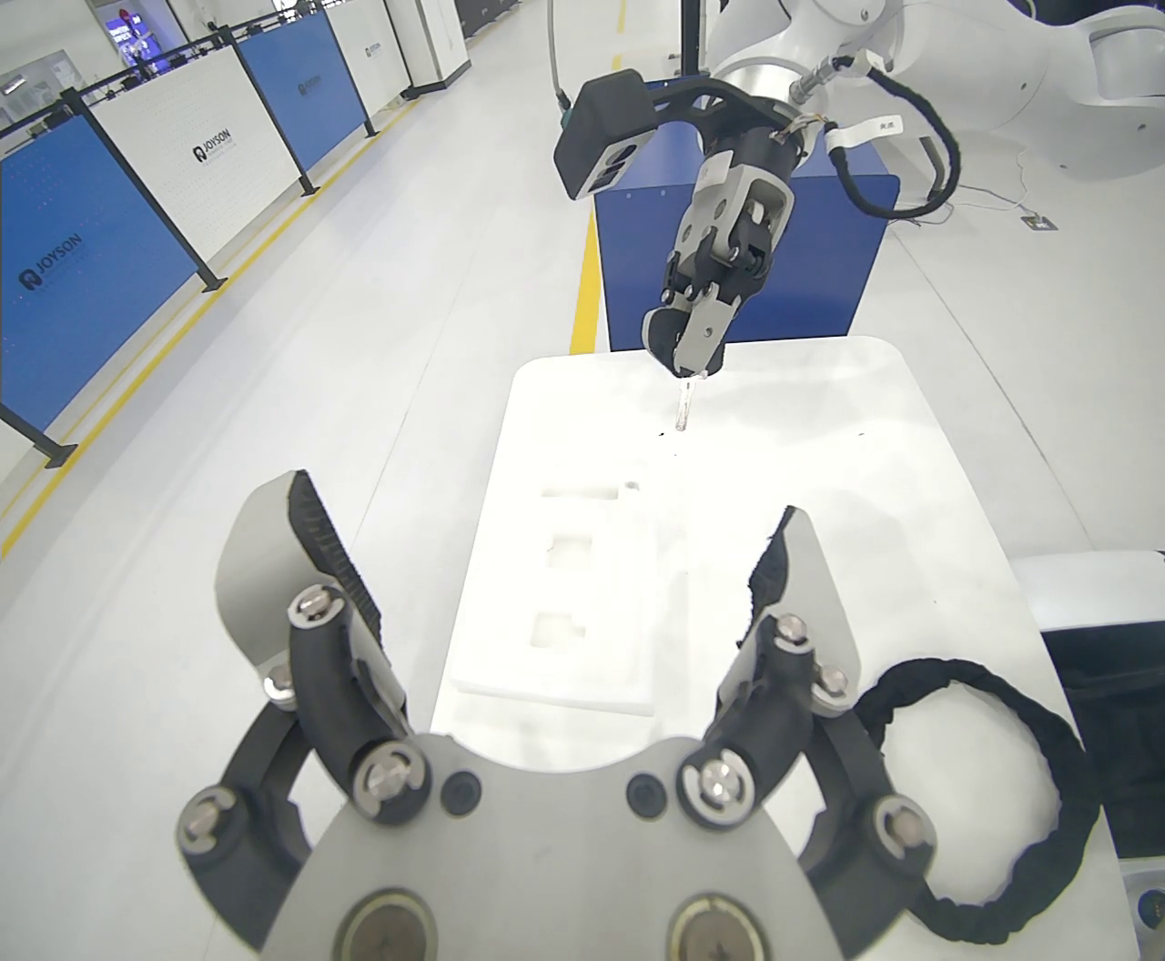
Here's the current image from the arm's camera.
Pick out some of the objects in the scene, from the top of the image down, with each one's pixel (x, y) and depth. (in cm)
1. white barrier panel: [363, 30]; 406.2 cm
2. blue barrier panel: [298, 66]; 339.9 cm
3. white barrier panel: [198, 135]; 265.7 cm
4. blue barrier panel: [825, 257]; 62.0 cm

